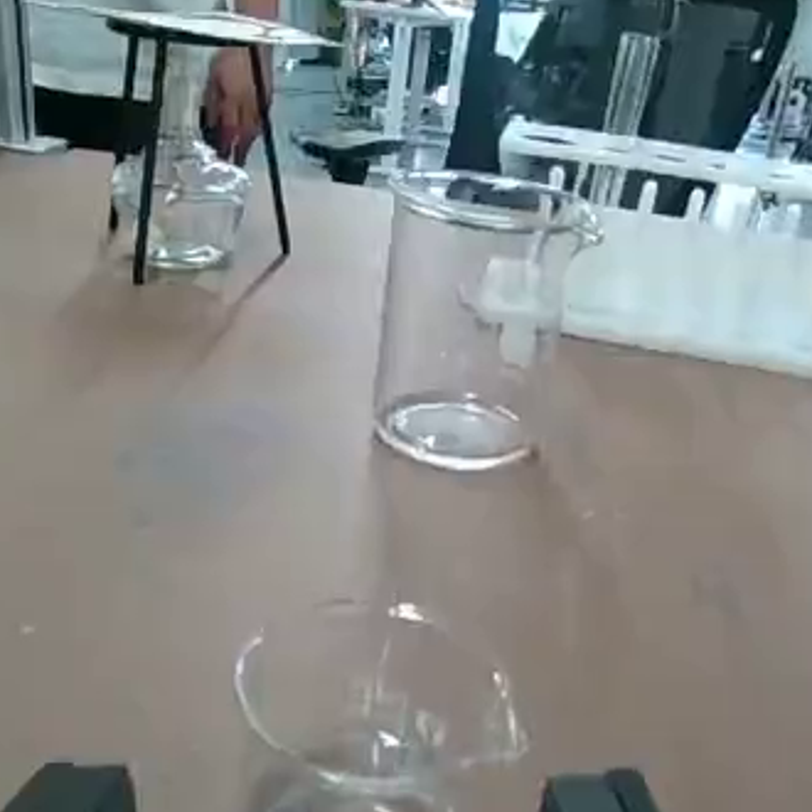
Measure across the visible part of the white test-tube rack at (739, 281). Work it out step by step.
Physical size ~ 10.4 cm
Edge pixels: (691, 355), (727, 154)
Size in pixels = sqrt((727 - 691)**2 + (355 - 154)**2) = 204 px
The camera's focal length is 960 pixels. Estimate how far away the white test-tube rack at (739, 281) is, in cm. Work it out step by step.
Depth = focal length * physical size / size in pixels = 960 * 10.4 / 204 = 48.9 cm
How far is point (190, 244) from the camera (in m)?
0.54
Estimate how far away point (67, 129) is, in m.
1.10
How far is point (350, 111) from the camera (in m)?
5.33
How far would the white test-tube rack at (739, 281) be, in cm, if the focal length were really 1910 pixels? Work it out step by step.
Depth = focal length * physical size / size in pixels = 1910 * 10.4 / 204 = 97.4 cm
